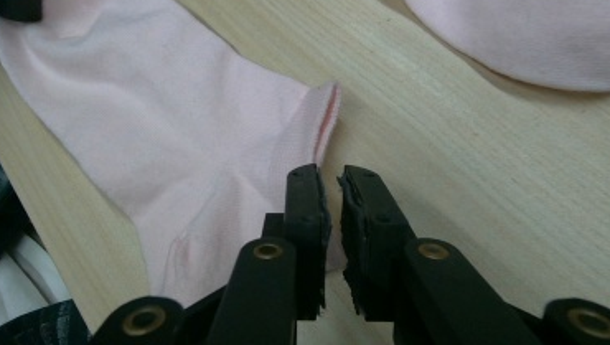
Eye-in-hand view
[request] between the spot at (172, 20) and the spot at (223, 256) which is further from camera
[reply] spot at (172, 20)
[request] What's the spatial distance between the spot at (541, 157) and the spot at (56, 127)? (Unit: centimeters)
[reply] 19.2
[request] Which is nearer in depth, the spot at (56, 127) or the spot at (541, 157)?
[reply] spot at (541, 157)
